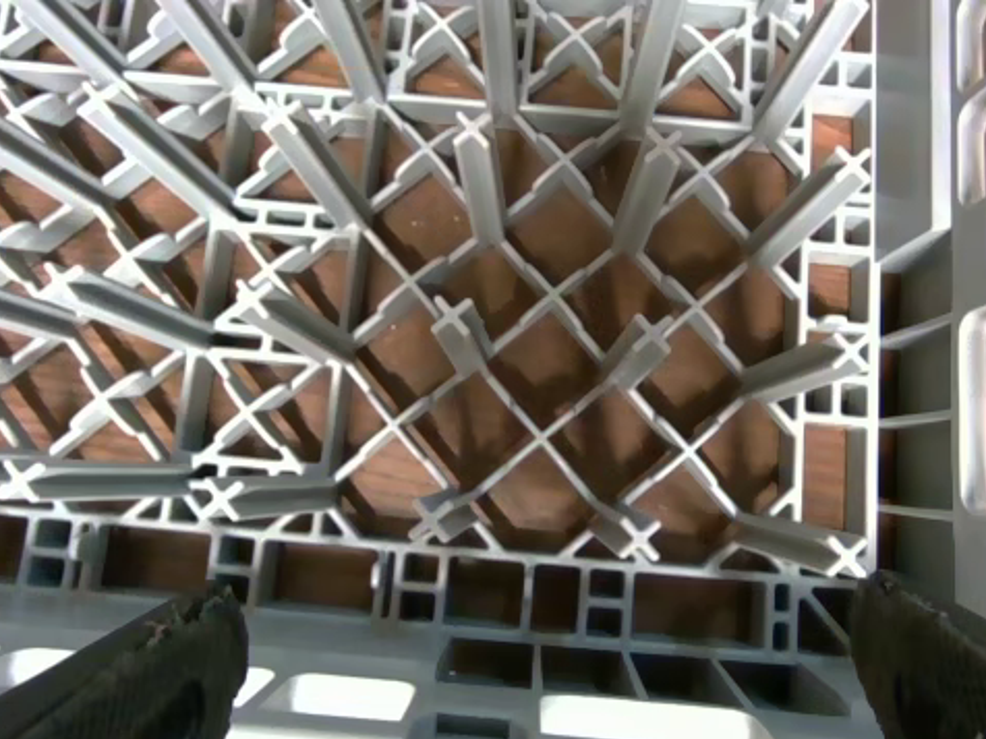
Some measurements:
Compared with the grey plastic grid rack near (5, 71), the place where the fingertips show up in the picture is lower.
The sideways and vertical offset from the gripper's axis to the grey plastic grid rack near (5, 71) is 220 millimetres to the left and 63 millimetres up.
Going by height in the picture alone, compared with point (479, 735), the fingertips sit higher.
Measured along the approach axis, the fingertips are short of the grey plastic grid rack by 229 millimetres.
